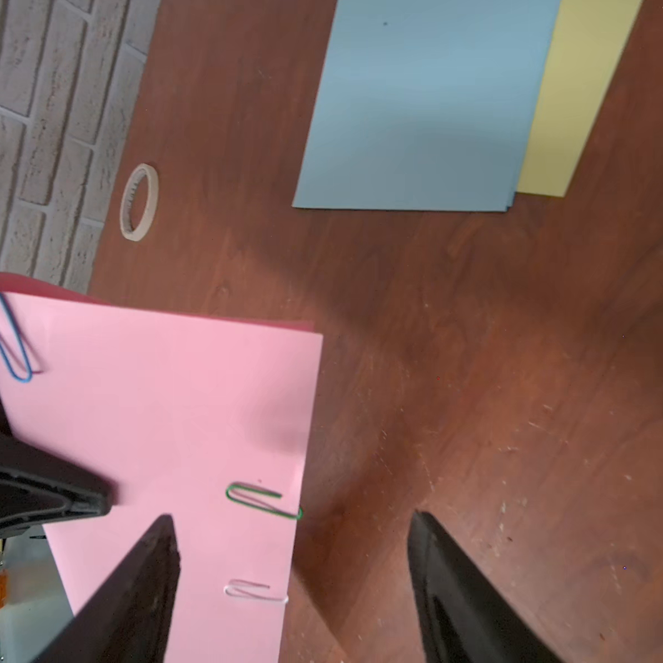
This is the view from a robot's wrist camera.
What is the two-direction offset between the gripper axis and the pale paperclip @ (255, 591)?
1.9 cm to the left, 8.6 cm down.
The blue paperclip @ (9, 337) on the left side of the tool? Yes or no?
Yes.
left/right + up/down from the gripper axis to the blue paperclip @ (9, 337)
9.6 cm to the left, 2.9 cm up.
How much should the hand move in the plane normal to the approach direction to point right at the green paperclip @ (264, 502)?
1.3 cm to the left, 3.2 cm down.
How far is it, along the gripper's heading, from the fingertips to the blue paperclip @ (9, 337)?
4.6 cm.
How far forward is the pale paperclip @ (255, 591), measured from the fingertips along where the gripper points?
3.7 cm.
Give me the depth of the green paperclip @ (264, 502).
14.2 cm.
